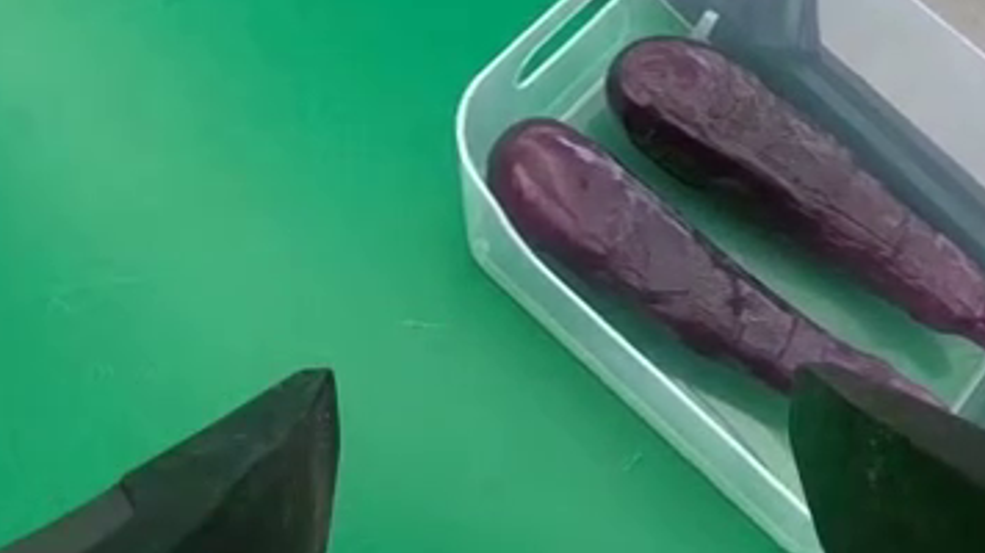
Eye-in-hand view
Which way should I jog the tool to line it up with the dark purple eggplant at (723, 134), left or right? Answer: right
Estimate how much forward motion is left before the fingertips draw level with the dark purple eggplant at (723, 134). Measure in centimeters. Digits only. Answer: 19.8
